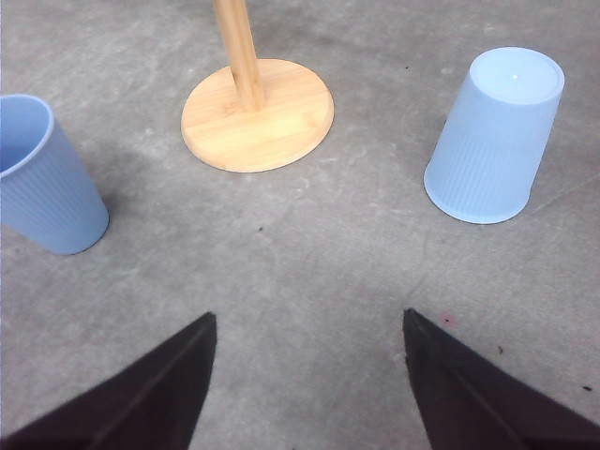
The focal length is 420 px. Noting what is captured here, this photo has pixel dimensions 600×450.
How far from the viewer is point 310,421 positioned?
26.5cm

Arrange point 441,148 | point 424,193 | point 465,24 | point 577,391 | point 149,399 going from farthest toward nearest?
point 465,24, point 424,193, point 441,148, point 577,391, point 149,399

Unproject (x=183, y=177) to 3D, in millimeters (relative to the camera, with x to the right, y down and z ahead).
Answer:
(-114, -42, 387)

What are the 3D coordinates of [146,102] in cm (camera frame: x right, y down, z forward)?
(-17.0, -12.8, 45.0)

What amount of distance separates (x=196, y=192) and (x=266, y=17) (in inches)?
10.66

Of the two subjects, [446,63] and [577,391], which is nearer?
[577,391]

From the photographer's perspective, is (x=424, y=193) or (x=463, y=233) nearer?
(x=463, y=233)

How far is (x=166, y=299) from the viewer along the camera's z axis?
1.050 ft

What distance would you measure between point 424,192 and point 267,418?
0.21 m

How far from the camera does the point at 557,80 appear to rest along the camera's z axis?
0.26 metres

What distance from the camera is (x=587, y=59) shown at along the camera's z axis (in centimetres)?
43.0

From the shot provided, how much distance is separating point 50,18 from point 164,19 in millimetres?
165

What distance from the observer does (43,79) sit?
19.21 inches

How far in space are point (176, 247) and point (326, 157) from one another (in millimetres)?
152

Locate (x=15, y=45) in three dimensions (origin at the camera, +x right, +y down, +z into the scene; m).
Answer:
(-0.370, -0.226, 0.535)

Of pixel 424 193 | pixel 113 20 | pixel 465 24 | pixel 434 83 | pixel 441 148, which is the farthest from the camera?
pixel 113 20

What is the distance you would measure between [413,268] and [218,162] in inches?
7.65

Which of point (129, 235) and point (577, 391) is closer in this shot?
point (577, 391)

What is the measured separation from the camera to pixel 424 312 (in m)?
0.30

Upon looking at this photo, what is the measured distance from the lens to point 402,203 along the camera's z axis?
1.152ft

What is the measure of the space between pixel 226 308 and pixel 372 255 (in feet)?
0.38

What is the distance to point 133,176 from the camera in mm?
392

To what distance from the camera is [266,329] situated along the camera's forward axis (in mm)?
300
